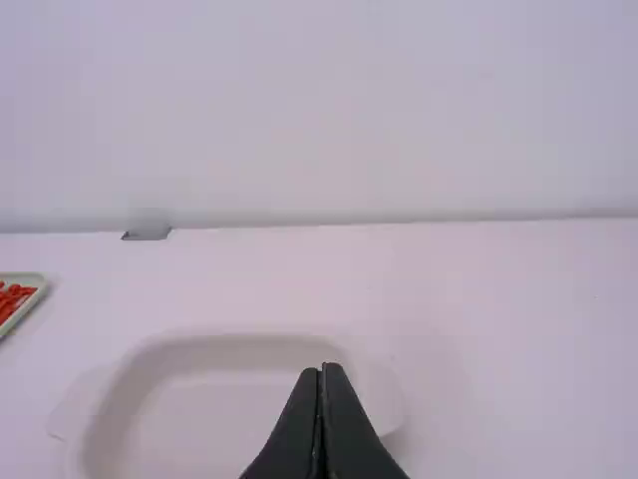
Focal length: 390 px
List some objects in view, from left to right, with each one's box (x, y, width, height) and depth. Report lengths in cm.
1. white plastic tray: [0, 272, 48, 66]; 46.0 cm
2. red chili pepper: [0, 305, 13, 20]; 40.5 cm
3. white plastic tray: [49, 334, 354, 145]; 31.3 cm

